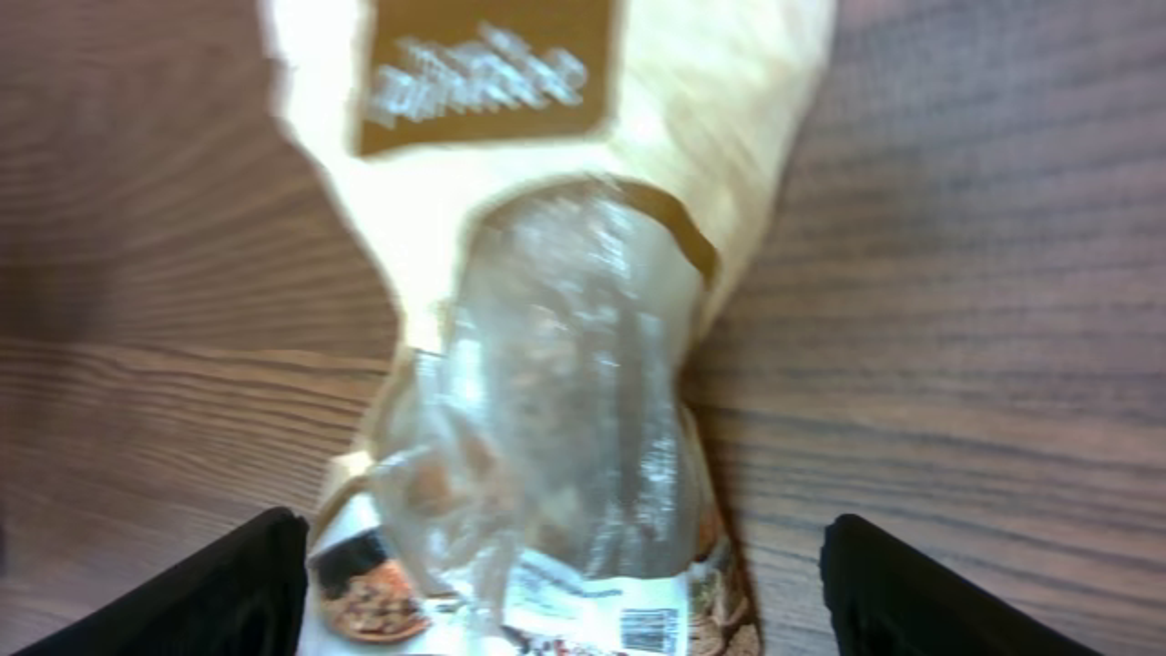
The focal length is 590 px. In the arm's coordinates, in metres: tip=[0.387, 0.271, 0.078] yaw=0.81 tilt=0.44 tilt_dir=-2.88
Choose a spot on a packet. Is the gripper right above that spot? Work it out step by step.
Packet: pixel (543, 139)
Spot straight below the gripper: (644, 451)
Error right in the image: about -0.021 m
Error up in the image: about 0.066 m
Image right, in the arm's axes = (cos(yaw), sin(yaw)) = (cos(0.81), sin(0.81)) = (0.689, 0.724)
Image up, in the arm's axes = (-sin(yaw), cos(yaw)) = (-0.724, 0.689)
Move = error right * image right + error up * image up = -0.021 * (0.689, 0.724) + 0.066 * (-0.724, 0.689) = (-0.062, 0.030) m
Target = tip + move = (0.387, 0.271) + (-0.062, 0.030) = (0.325, 0.301) m
Distance to move = sqrt((-0.062)^2 + 0.030^2) = 0.069 m
Lined up (within 0.02 m)? 0.069 >= 0.02, so no
